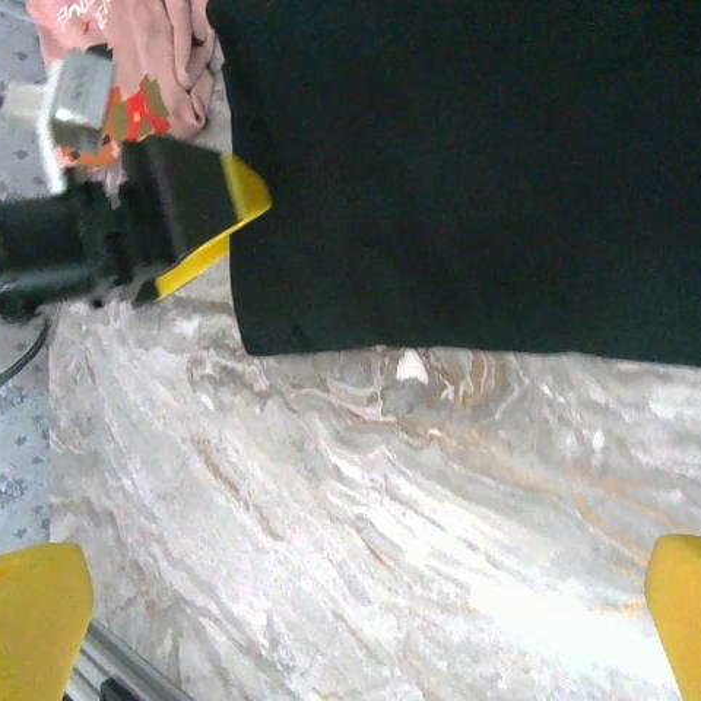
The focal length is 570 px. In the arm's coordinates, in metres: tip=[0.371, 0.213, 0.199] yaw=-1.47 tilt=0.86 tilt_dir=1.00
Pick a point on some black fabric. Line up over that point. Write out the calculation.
Black fabric: at (541, 175)
Going straight down, the gripper lands at: (673, 451)
Error right in the picture ≈ -0.043 m
Error up in the picture ≈ 0.119 m
Picture right, in the arm's axes = (cos(yaw), sin(yaw)) = (cos(-1.47), sin(-1.47)) = (0.101, -0.995)
Picture up, in the arm's axes = (-sin(yaw), cos(yaw)) = (0.995, 0.101)
Move = error right × picture right + error up × picture up = -0.043 × (0.101, -0.995) + 0.119 × (0.995, 0.101) = (0.114, 0.055) m
Target = tip + move = (0.371, 0.213) + (0.114, 0.055) = (0.485, 0.268) m
Distance to move = √(0.114² + 0.055²) = 0.127 m
Lined up before the move (within 0.02 m)? 0.127 ≥ 0.02, so no
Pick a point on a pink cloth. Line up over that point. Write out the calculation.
Pink cloth: at (161, 40)
Going straight down, the gripper lands at: (673, 451)
Error right in the picture ≈ -0.317 m
Error up in the picture ≈ 0.286 m
Picture right, in the arm's axes = (cos(yaw), sin(yaw)) = (cos(-1.47), sin(-1.47)) = (0.101, -0.995)
Picture up, in the arm's axes = (-sin(yaw), cos(yaw)) = (0.995, 0.101)
Move = error right × picture right + error up × picture up = -0.317 × (0.101, -0.995) + 0.286 × (0.995, 0.101) = (0.253, 0.344) m
Target = tip + move = (0.371, 0.213) + (0.253, 0.344) = (0.624, 0.557) m
Distance to move = √(0.253² + 0.344²) = 0.427 m
Lined up before the move (within 0.02 m)? 0.427 ≥ 0.02, so no
